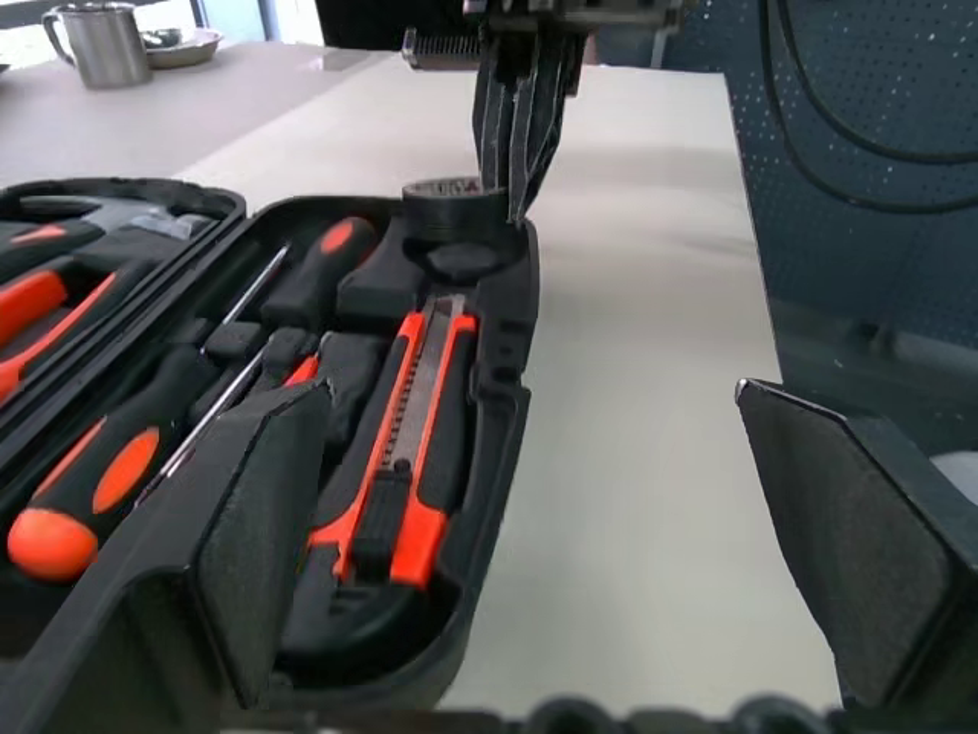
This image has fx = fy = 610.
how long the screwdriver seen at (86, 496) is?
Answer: The longest visible dimension of the screwdriver seen at (86, 496) is 9.1 cm.
